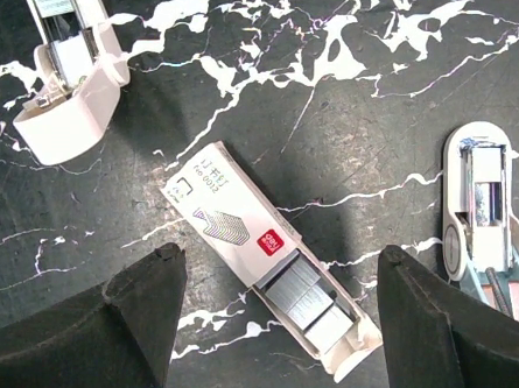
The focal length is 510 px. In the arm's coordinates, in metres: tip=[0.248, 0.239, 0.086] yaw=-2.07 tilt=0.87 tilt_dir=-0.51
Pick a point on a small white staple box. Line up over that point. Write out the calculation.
Small white staple box: pixel (222, 204)
Spot straight below the gripper: (281, 238)
Gap right in the picture: about -0.023 m
Gap up in the picture: about 0.013 m
Picture right, in the arm's axes = (cos(yaw), sin(yaw)) = (cos(-2.07), sin(-2.07)) = (-0.479, -0.878)
Picture up, in the arm's axes = (-sin(yaw), cos(yaw)) = (0.878, -0.479)
Move = gap right * picture right + gap up * picture up = -0.023 * (-0.479, -0.878) + 0.013 * (0.878, -0.479) = (0.022, 0.014) m
Target = tip + move = (0.248, 0.239) + (0.022, 0.014) = (0.270, 0.253) m
Distance to move = sqrt(0.022^2 + 0.014^2) = 0.026 m
Already lined up (within 0.02 m)? 0.026 >= 0.02, so no
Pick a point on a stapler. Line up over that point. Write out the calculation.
Stapler: pixel (486, 247)
Spot straight below the gripper: (281, 238)
Gap right in the picture: about 0.083 m
Gap up in the picture: about -0.005 m
Picture right, in the arm's axes = (cos(yaw), sin(yaw)) = (cos(-2.07), sin(-2.07)) = (-0.479, -0.878)
Picture up, in the arm's axes = (-sin(yaw), cos(yaw)) = (0.878, -0.479)
Move = gap right * picture right + gap up * picture up = 0.083 * (-0.479, -0.878) + (-0.005) * (0.878, -0.479) = (-0.044, -0.070) m
Target = tip + move = (0.248, 0.239) + (-0.044, -0.070) = (0.204, 0.169) m
Distance to move = sqrt((-0.044)^2 + (-0.070)^2) = 0.083 m
Already lined up (within 0.02 m)? 0.083 >= 0.02, so no
